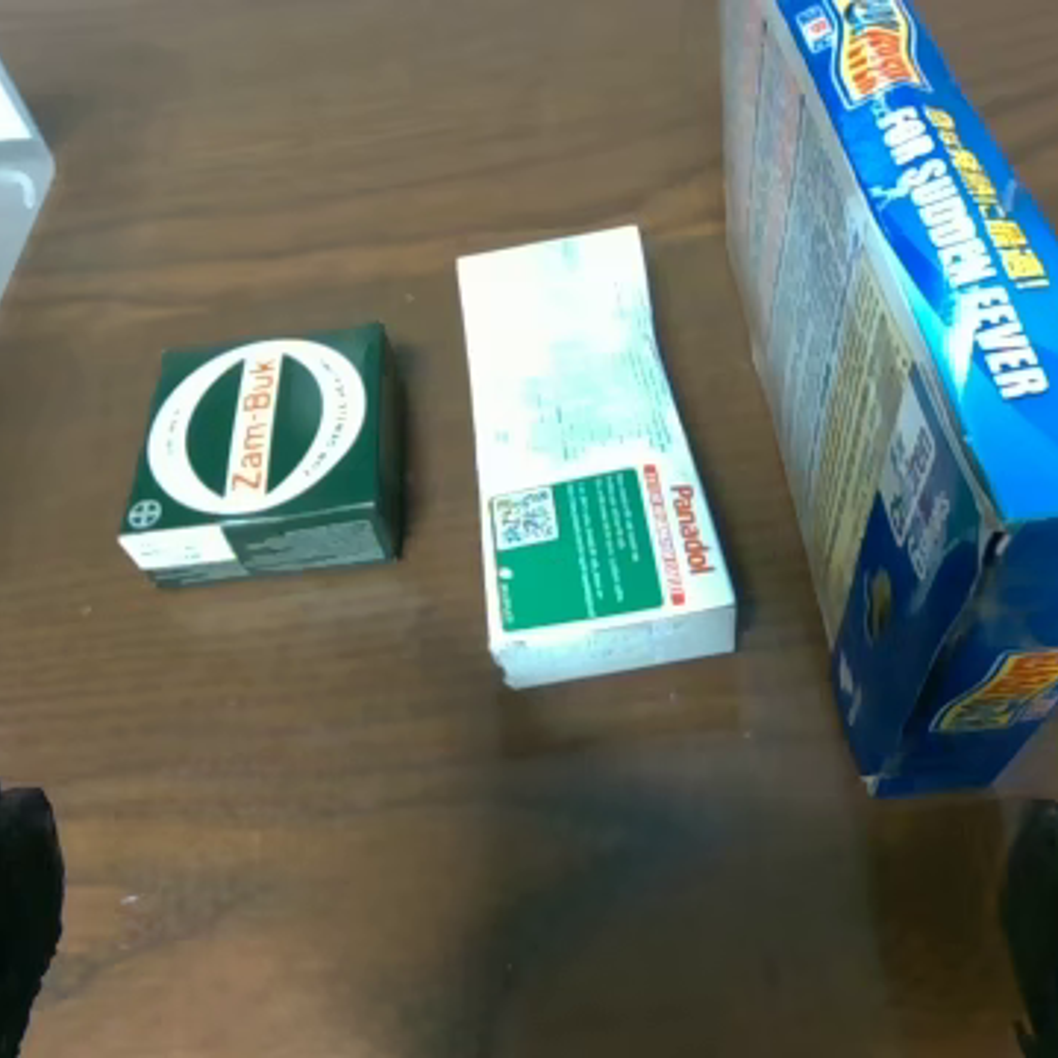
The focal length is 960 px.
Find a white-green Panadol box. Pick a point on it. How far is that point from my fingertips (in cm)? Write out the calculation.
Where the fingertips would meet: at (527, 874), depth ≈ 9.5 cm
White-green Panadol box: at (606, 568), depth ≈ 20.1 cm
Forward = object depth - fingertip depth = 20.1 - 9.5 = 10.6 cm
Right of the fingertips ≈ 1.7 cm
Down from the fingertips ≈ -2.6 cm
Straight-line distance = sqrt(forward^2 + right^2 + down^2) = sqrt(10.6^2 + 1.7^2 + (-2.6)^2) = 11.0 cm
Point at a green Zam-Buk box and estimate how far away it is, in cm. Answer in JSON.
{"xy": [265, 480], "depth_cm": 22.7}
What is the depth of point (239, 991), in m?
0.19
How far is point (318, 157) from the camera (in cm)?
34.0
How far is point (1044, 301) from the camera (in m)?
0.12
